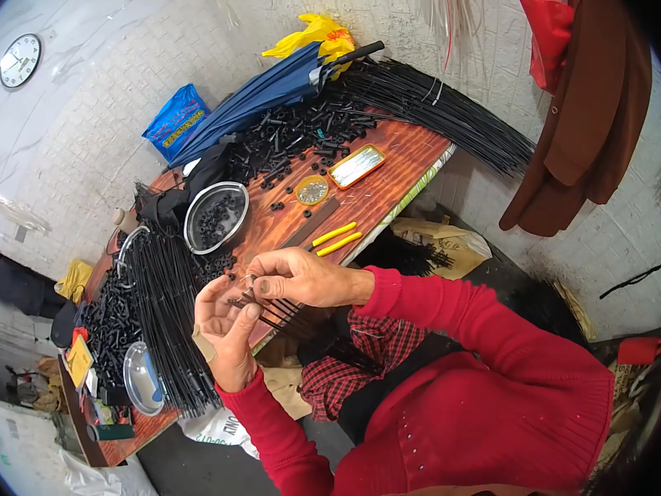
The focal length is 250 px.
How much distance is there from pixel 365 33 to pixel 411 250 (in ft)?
3.386

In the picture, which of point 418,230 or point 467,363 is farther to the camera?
point 418,230

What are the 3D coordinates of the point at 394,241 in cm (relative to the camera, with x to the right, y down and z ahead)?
(32.6, -3.4, 126.5)

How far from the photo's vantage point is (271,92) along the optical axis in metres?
0.679

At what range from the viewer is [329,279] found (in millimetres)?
270

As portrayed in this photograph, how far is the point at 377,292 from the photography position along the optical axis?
0.294 metres

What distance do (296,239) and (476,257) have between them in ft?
3.399

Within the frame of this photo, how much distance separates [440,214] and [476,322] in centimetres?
119.0

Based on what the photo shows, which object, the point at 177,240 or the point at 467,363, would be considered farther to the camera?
the point at 177,240

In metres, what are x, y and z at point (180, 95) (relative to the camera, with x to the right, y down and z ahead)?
(-1.069, -1.100, 1.350)

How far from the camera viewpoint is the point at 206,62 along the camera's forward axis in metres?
1.472

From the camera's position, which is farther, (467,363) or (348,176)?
(348,176)

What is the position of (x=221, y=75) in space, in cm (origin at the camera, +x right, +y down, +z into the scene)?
(-90.6, -146.4, 164.2)

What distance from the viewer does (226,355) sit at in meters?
0.241

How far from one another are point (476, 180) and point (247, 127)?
0.959m

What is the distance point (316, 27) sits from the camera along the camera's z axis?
0.637m

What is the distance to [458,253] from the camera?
3.980ft

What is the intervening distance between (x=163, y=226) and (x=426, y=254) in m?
1.213

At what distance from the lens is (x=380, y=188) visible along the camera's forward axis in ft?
1.959

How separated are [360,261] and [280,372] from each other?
2.361ft

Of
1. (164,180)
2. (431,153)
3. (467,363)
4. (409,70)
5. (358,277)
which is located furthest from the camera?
(164,180)

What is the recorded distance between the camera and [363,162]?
62.9 cm

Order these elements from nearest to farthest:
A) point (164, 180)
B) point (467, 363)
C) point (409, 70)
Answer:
1. point (467, 363)
2. point (409, 70)
3. point (164, 180)
